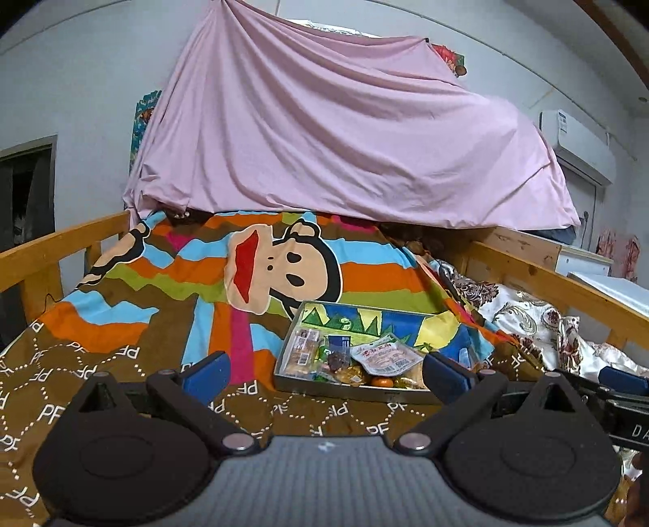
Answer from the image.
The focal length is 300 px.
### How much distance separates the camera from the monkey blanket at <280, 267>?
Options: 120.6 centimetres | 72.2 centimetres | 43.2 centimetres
72.2 centimetres

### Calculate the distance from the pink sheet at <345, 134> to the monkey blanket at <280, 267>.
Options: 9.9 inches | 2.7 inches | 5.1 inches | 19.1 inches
19.1 inches

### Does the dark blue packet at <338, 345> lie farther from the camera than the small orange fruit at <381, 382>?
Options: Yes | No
Yes

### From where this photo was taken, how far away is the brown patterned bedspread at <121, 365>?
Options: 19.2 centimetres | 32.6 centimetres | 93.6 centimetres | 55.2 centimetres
32.6 centimetres

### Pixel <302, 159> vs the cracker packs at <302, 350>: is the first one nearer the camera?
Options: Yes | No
No

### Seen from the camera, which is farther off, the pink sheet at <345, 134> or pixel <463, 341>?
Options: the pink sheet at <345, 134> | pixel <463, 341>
the pink sheet at <345, 134>

